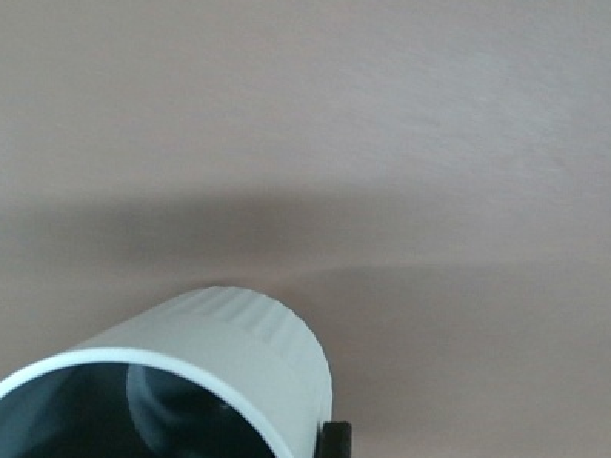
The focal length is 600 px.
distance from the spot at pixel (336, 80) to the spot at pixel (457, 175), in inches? roughly 2.4 inches
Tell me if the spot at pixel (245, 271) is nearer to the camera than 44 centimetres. yes
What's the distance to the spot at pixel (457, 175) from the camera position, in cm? The spot at pixel (457, 175) sits about 23.1 centimetres away.
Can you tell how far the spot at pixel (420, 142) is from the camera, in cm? Approximately 23.1 centimetres.
